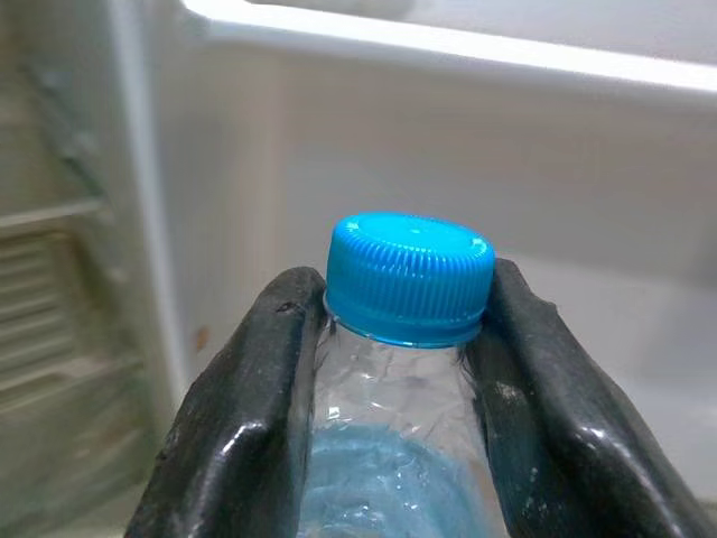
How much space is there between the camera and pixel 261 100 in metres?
0.191

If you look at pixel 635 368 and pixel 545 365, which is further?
pixel 635 368

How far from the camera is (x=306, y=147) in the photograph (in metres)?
0.223

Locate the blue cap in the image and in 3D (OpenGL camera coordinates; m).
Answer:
[411,279], at (0.009, -0.002, -0.072)

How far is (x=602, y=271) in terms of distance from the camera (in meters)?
0.236

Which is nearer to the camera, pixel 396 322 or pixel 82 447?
pixel 396 322

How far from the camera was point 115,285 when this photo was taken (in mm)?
439

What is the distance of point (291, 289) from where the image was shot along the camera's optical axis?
0.081 m

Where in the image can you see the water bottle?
(392,450)

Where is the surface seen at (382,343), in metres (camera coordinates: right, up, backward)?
(0.004, -0.014, -0.077)

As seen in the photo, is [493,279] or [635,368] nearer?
[493,279]

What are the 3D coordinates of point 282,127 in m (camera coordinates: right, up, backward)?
(-0.035, 0.064, -0.213)

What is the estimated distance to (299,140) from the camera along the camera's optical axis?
0.723 ft

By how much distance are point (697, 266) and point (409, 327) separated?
222 millimetres

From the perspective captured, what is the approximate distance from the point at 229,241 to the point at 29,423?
367mm

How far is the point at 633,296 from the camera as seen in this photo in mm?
240

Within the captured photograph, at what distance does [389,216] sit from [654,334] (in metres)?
0.231

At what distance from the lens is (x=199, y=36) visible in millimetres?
144

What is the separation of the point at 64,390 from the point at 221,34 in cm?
41.7
